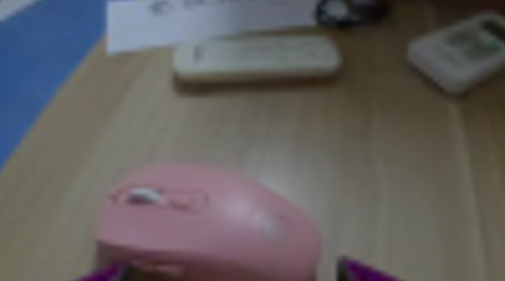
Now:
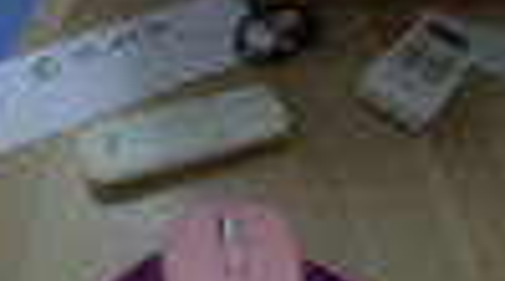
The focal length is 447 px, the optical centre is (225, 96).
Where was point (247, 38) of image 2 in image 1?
[326, 8]
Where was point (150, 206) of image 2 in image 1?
[215, 103]
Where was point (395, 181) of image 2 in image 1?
[419, 125]
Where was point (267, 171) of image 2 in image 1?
[314, 97]
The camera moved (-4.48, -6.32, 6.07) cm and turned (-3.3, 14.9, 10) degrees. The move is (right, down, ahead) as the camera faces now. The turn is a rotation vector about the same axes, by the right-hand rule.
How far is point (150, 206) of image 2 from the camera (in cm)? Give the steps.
In image 1: (215, 103)
Lens distortion: small
Without the rotation = (215, 103) rotated by (3.3, -14.9, -10) degrees = (95, 89)
Disparity in y = 89 - 206 = -117 px
Pixels from centre = 89 - 96 = -7 px
Depth = (focal length × move down - pixels from centre × move ahead) / disparity = (447 × (-6.32) - (-7) × 6.07) / (-117) = (-2825.04 - (-42.49)) / (-117) = -2782.55 / (-117) = 23.8 cm
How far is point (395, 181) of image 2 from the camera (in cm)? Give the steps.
In image 1: (419, 125)
Lens distortion: too large to triangulate
Estimated depth ≈ 24.4 cm
